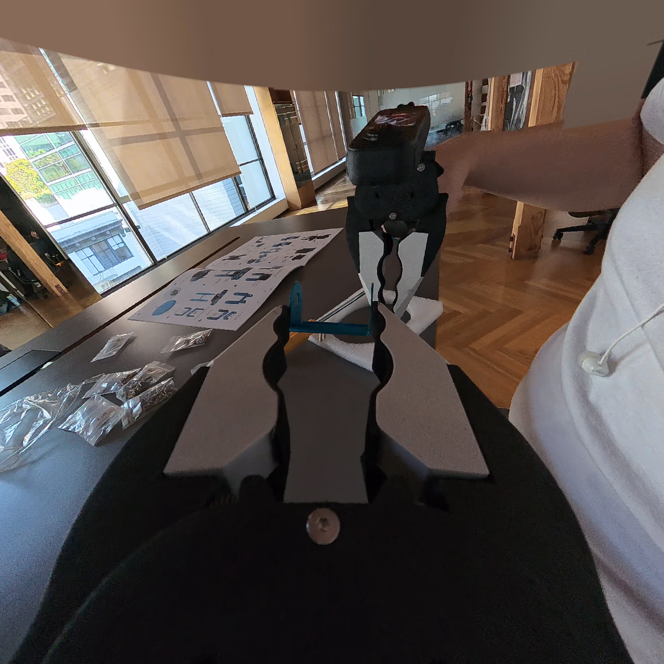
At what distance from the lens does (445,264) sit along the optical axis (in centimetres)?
272.2

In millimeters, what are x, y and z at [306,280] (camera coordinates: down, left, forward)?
(-89, 45, 484)

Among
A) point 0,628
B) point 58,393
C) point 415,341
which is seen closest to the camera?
point 415,341

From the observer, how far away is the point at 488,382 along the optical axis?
151.3 cm

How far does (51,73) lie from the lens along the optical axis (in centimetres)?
270.7

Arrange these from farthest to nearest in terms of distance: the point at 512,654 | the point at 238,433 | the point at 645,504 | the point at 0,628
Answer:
the point at 0,628, the point at 645,504, the point at 238,433, the point at 512,654

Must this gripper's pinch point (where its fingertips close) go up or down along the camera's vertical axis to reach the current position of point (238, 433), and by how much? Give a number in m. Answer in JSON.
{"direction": "down", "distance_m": 0.040}

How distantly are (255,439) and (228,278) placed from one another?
1.724 feet

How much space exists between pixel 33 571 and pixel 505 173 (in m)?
0.520

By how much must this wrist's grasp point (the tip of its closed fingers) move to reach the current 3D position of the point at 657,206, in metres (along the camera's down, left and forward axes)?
(-0.056, -0.184, 0.004)

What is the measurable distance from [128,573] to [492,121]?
5.015 metres

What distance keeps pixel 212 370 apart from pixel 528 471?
0.090 m

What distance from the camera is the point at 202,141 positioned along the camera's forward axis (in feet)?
14.324

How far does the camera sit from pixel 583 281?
2.025 metres

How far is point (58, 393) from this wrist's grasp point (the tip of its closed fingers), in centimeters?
42.5

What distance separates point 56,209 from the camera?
2.909 m

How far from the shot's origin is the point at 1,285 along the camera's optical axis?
2.443 meters

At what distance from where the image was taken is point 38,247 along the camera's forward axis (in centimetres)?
230.8

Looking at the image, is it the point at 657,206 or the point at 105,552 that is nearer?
the point at 105,552

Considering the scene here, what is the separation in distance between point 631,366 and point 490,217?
3.990 meters

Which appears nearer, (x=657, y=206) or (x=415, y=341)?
(x=415, y=341)

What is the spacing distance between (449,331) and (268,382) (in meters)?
2.004

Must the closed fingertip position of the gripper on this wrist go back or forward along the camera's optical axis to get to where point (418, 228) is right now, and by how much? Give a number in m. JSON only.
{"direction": "forward", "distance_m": 0.101}

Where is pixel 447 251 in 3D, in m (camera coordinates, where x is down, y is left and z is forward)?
(-0.844, -1.215, 2.926)

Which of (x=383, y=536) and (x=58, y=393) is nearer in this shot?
(x=383, y=536)

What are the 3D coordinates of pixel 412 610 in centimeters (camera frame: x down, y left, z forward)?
(4.1, -1.2, 4.1)

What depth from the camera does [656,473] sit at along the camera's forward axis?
0.137 m
